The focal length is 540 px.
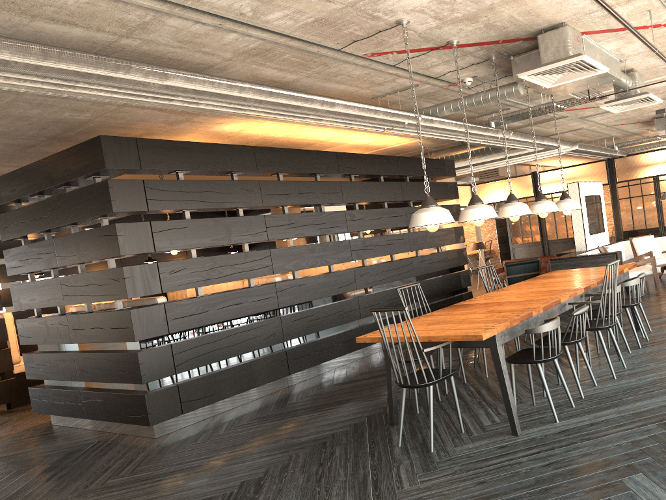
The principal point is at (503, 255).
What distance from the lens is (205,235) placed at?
5.45m

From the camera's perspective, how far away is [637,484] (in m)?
2.91

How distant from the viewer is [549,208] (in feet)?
18.7

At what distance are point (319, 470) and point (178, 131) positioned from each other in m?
4.71

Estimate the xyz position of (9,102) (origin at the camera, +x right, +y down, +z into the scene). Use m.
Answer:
(-4.23, -1.30, 4.62)

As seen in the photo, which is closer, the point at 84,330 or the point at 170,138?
the point at 84,330

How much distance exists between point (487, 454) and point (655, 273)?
621 centimetres

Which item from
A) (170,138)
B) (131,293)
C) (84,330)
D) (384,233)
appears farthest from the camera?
(384,233)

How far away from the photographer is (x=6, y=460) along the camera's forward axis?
488 centimetres

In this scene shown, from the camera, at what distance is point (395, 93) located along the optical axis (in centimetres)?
593

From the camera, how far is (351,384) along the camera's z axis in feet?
19.4

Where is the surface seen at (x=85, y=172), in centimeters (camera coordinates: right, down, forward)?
(-380, -75, 490)

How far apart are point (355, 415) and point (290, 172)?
3155 mm

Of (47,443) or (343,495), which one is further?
(47,443)

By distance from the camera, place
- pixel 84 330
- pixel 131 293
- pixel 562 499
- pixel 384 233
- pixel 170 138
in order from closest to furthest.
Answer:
1. pixel 562 499
2. pixel 131 293
3. pixel 84 330
4. pixel 170 138
5. pixel 384 233

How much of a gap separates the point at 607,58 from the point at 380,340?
3.59m

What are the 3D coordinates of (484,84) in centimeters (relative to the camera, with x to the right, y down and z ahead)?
(-23, -194, 613)

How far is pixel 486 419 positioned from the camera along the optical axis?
4.23m

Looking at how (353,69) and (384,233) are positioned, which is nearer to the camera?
(353,69)

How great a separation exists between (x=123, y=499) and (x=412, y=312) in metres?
2.59

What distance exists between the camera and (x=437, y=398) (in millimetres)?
4949

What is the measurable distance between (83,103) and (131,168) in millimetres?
736

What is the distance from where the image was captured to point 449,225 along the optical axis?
14101mm
